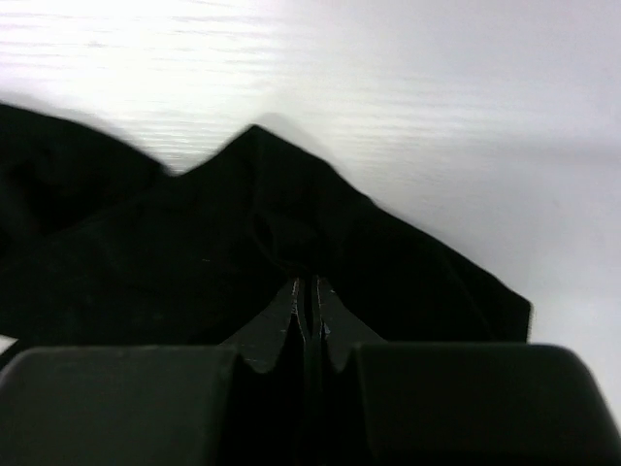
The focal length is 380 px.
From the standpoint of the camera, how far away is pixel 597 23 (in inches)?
5.74

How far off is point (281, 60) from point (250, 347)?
11.3 centimetres

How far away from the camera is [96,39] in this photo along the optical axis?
0.469ft

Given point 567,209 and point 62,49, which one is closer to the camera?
point 62,49

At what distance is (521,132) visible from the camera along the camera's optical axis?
15.7 centimetres

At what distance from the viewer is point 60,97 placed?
5.85 inches

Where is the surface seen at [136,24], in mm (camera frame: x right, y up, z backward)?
(-64, 78, -142)

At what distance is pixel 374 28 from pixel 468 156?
0.064 m

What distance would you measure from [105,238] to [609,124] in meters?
0.213

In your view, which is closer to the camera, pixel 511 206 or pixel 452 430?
pixel 452 430

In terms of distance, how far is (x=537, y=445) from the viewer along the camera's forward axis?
28 millimetres

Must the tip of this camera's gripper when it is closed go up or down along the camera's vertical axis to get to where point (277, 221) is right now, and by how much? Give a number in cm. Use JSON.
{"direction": "up", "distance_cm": 2.5}

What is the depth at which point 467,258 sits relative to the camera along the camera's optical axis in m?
0.169

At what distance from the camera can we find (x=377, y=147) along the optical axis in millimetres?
158

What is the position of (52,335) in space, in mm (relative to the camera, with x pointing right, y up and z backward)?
(-110, -45, -163)

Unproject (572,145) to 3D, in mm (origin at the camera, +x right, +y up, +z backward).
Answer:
(112, 36, -159)

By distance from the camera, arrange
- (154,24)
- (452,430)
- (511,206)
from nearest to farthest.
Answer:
1. (452,430)
2. (154,24)
3. (511,206)

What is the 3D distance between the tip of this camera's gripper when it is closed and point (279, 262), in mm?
16

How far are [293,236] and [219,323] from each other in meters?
0.051

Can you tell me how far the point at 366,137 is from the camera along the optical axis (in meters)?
0.156

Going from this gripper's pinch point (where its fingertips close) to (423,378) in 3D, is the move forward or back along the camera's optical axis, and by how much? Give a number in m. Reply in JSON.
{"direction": "back", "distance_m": 0.118}

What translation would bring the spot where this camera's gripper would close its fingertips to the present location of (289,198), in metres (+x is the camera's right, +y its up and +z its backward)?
(-0.007, 0.034, -0.005)

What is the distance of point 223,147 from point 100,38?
0.060 m

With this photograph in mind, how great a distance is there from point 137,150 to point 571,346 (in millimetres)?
221

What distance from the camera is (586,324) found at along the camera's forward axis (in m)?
0.185

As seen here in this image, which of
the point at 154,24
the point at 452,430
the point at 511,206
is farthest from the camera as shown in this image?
the point at 511,206

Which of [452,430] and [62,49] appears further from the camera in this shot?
[62,49]
